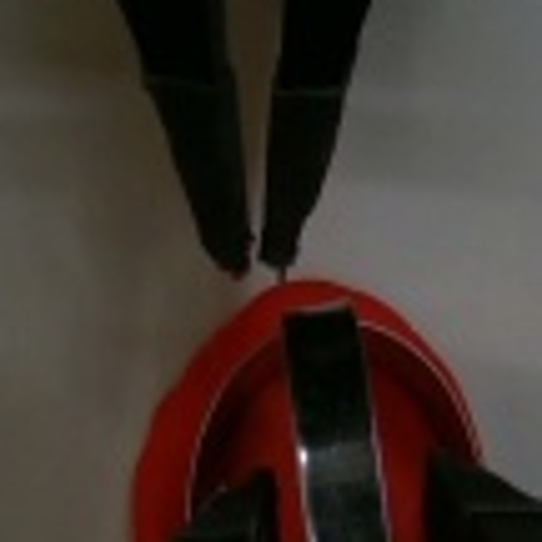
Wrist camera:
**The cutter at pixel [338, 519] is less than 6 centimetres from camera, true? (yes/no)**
no

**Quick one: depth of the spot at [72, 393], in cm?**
The camera is 20.1 centimetres from the spot at [72, 393].

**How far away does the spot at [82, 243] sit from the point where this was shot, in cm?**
Maybe 21.1 centimetres.

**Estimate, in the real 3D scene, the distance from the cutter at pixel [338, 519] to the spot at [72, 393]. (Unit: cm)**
I get 10.5 centimetres.

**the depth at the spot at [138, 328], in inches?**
It's 8.1 inches away.

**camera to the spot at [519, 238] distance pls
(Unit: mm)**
About 205 millimetres.

